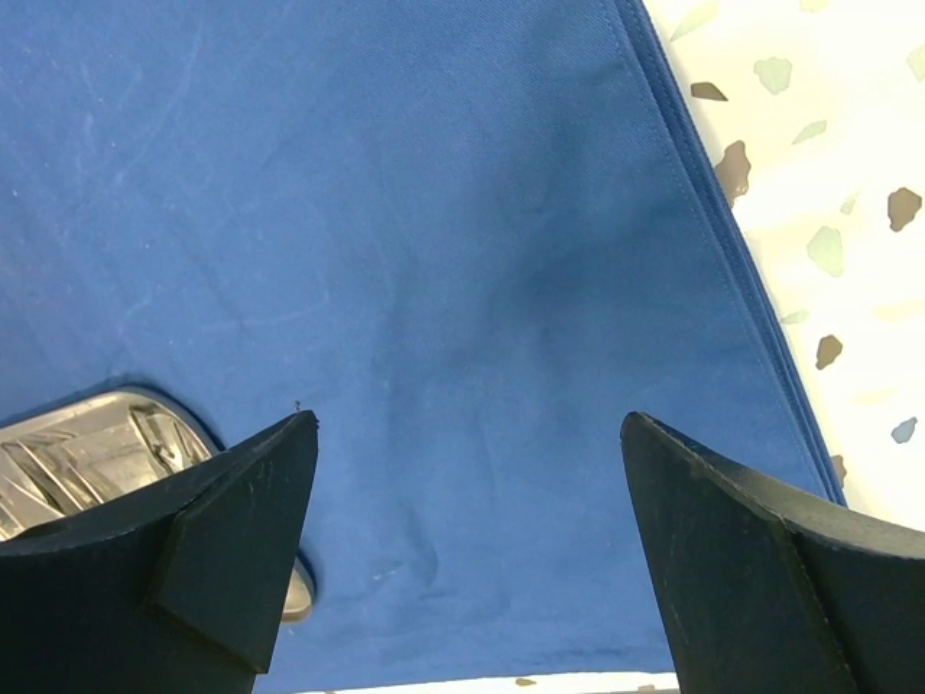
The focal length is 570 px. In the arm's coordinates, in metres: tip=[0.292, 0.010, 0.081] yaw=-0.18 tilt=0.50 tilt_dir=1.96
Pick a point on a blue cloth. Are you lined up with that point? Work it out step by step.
Blue cloth: pixel (435, 223)
Going straight down, the gripper lands at: (522, 326)
Gap right in the image ≈ -0.032 m
Gap up in the image ≈ 0.036 m
Image right, in the arm's axes = (cos(yaw), sin(yaw)) = (cos(-0.18), sin(-0.18)) = (0.984, -0.179)
Image up, in the arm's axes = (-sin(yaw), cos(yaw)) = (0.179, 0.984)
Move = gap right · image right + gap up · image up = -0.032 · (0.984, -0.179) + 0.036 · (0.179, 0.984) = (-0.025, 0.041) m
New position = tip + move = (0.292, 0.010) + (-0.025, 0.041) = (0.267, 0.051) m
Length of the move = √((-0.025)² + 0.041²) = 0.048 m
Lined up (within 0.02 m)? 0.048 ≥ 0.02, so no
